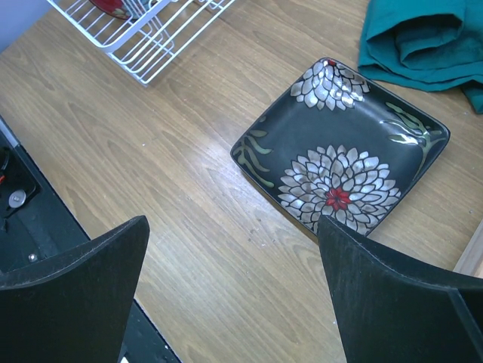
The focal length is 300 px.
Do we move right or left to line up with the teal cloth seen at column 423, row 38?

Right, I think.

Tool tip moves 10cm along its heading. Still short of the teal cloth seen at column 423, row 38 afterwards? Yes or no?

Yes.

